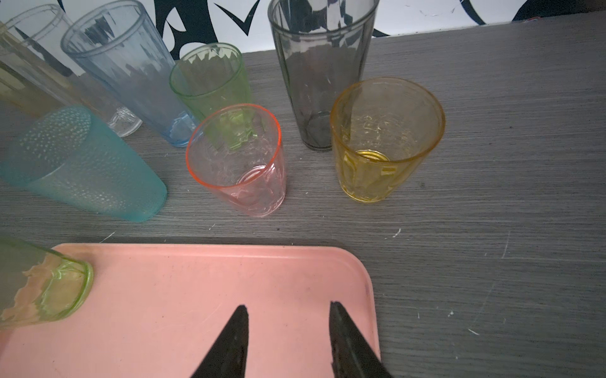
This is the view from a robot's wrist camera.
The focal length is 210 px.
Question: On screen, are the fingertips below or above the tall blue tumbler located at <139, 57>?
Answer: below

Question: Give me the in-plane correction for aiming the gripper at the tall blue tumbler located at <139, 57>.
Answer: left 14.4 cm, up 10.4 cm

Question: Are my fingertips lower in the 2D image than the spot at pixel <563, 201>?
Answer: yes

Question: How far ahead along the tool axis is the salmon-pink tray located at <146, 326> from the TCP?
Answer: 7.1 cm

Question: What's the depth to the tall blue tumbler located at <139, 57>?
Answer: 20.7 cm

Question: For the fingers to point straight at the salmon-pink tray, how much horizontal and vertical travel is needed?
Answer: left 14.1 cm, down 12.0 cm

